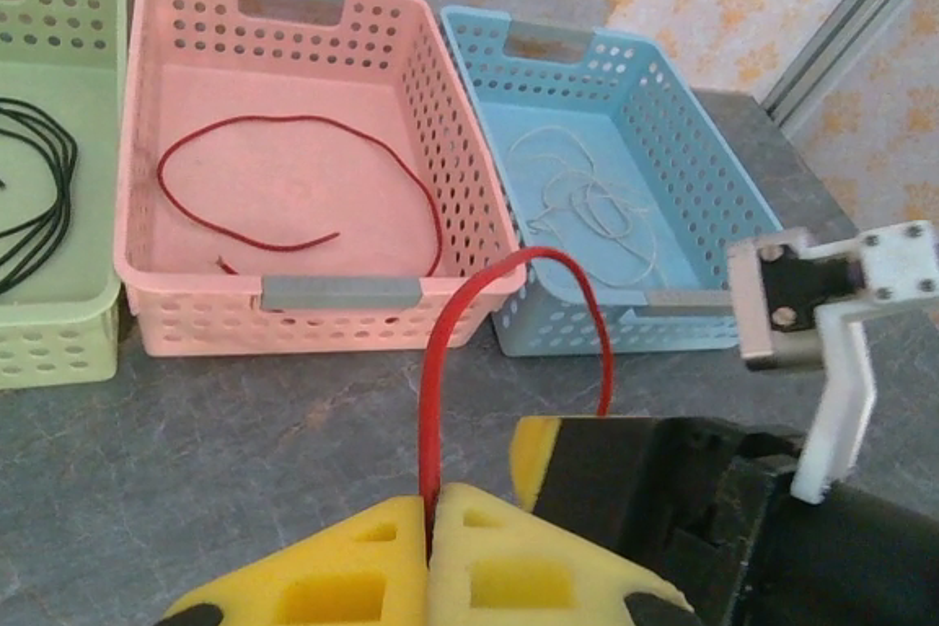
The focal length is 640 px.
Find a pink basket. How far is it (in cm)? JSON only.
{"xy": [212, 318], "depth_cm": 32.7}
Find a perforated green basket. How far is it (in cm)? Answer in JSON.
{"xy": [17, 335], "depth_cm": 28.3}
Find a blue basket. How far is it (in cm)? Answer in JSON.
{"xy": [571, 330], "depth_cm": 39.5}
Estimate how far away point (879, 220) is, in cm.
67.8
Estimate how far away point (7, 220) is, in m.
0.38
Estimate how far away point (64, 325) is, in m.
0.27
